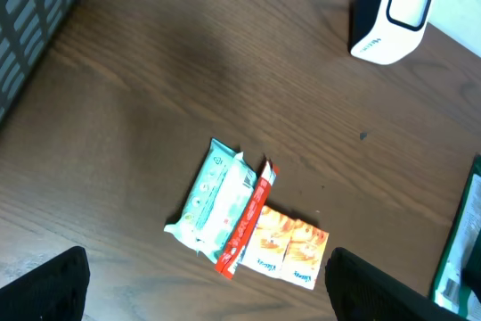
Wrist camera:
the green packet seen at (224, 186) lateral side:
right
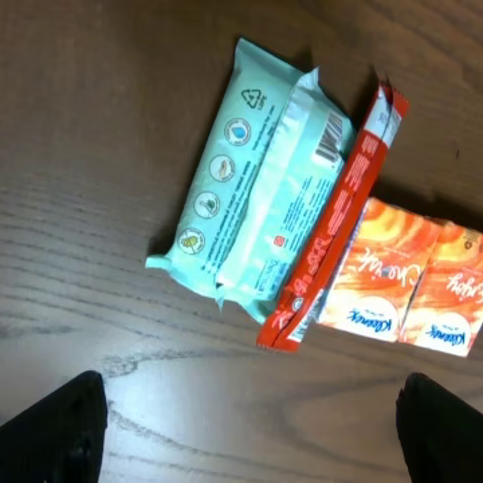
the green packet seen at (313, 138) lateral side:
right
